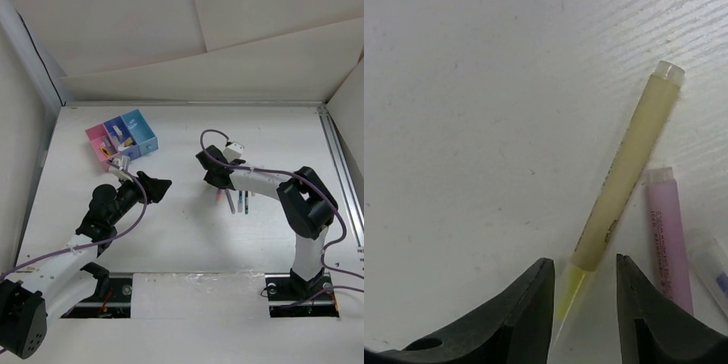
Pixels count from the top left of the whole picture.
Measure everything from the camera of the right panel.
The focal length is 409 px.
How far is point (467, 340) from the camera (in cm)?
7.6
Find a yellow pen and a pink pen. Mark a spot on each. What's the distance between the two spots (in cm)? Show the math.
Yellow pen: pixel (623, 175), depth ~ 14.7 cm
Pink pen: pixel (666, 238), depth ~ 14.8 cm
Gap in the image plane ~ 2.8 cm
Depth gap = 14.8 - 14.7 = 0.1 cm
Total distance = sqrt(gap in the image plane**2 + depth gap**2) = sqrt(2.8**2 + 0.1**2) = 2.8 cm
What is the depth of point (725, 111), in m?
0.143
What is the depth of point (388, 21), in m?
0.165
